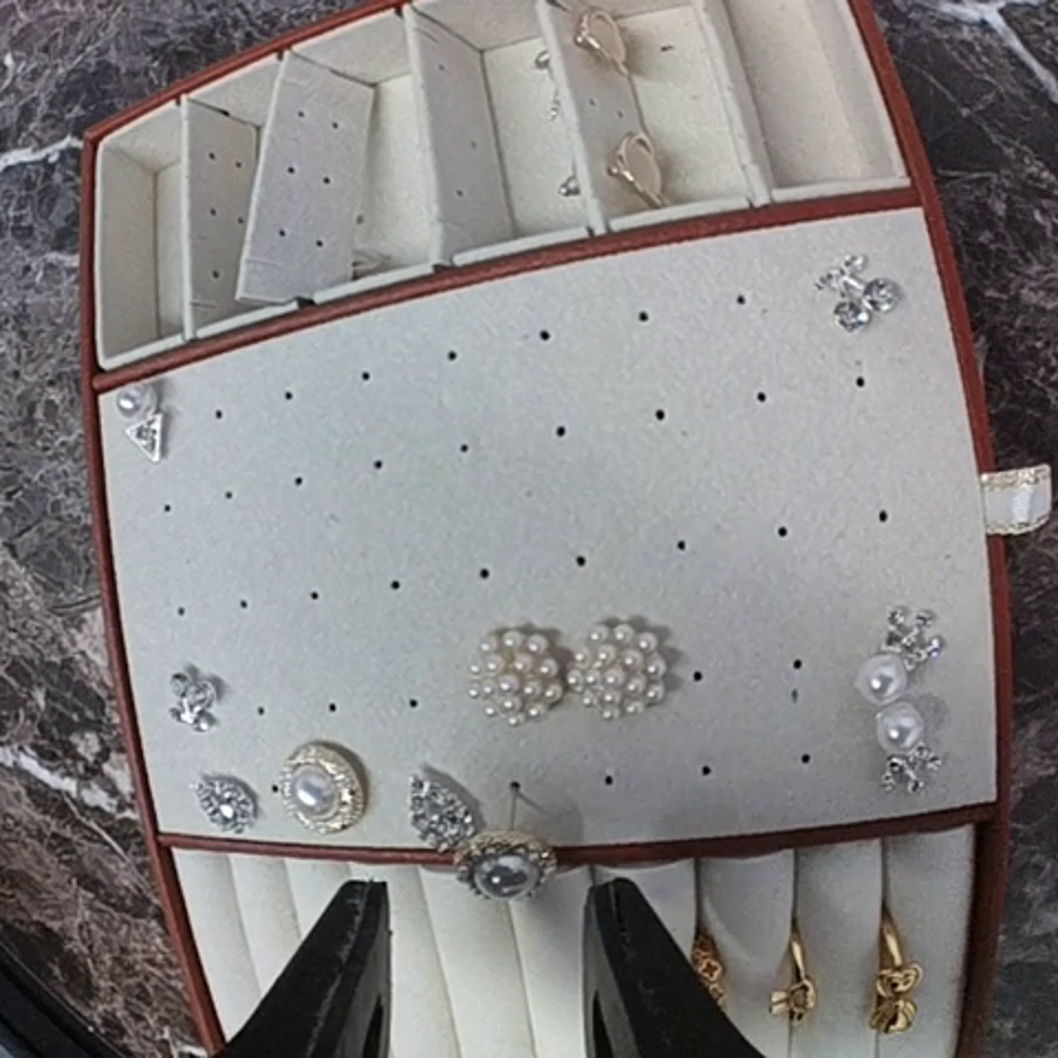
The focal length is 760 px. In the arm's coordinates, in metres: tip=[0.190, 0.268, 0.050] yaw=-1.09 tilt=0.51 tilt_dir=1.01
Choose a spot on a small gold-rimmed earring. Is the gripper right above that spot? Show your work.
Small gold-rimmed earring: at (893, 1012)
Spot straight below the gripper: (510, 876)
Error right in the picture ≈ 0.064 m
Error up in the picture ≈ -0.025 m
Picture right, in the arm's axes = (cos(yaw), sin(yaw)) = (cos(-1.09), sin(-1.09)) = (0.462, -0.887)
Picture up, in the arm's axes = (-sin(yaw), cos(yaw)) = (0.887, 0.462)
Move = error right * picture right + error up * picture up = 0.064 * (0.462, -0.887) + (-0.025) * (0.887, 0.462) = (0.007, -0.068) m
Target = tip + move = (0.190, 0.268) + (0.007, -0.068) = (0.197, 0.200) m
Length of the move = sqrt(0.007^2 + (-0.068)^2) = 0.068 m
Lined up (within 0.02 m)? 0.068 >= 0.02, so no
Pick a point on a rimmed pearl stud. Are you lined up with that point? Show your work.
Rimmed pearl stud: at (320, 781)
Spot straight below the gripper: (510, 876)
Error right in the picture ≈ -0.032 m
Error up in the picture ≈ 0.011 m
Picture right, in the arm's axes = (cos(yaw), sin(yaw)) = (cos(-1.09), sin(-1.09)) = (0.462, -0.887)
Picture up, in the arm's axes = (-sin(yaw), cos(yaw)) = (0.887, 0.462)
Move = error right * picture right + error up * picture up = -0.032 * (0.462, -0.887) + 0.011 * (0.887, 0.462) = (-0.005, 0.033) m
Target = tip + move = (0.190, 0.268) + (-0.005, 0.033) = (0.185, 0.301) m
Length of the move = sqrt((-0.005)^2 + 0.033^2) = 0.033 m
Lined up (within 0.02 m)? 0.033 >= 0.02, so no
